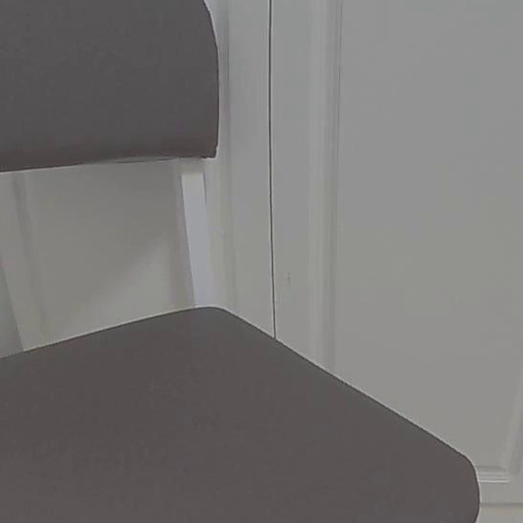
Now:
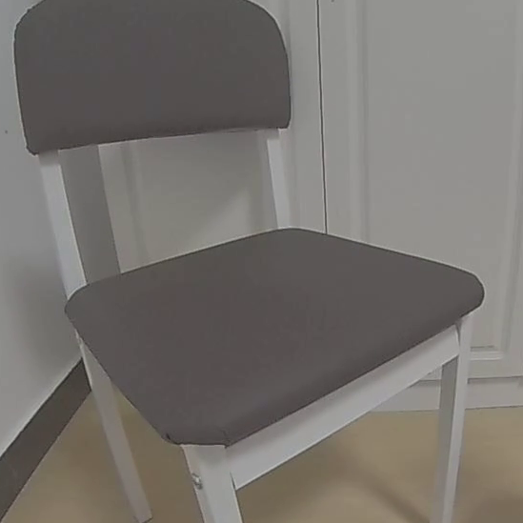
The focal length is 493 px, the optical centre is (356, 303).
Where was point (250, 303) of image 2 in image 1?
[51, 493]
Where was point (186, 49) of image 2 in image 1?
[45, 37]
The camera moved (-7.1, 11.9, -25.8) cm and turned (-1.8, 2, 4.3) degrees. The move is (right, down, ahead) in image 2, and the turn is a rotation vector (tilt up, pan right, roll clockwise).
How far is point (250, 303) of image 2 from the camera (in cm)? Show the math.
In image 1: (51, 493)
Lens distortion: too large to triangulate
Depth by eye ≈ 50.8 cm
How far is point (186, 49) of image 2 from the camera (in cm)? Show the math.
In image 1: (45, 37)
Lens distortion: too large to triangulate
Depth by eye ≈ 58.9 cm
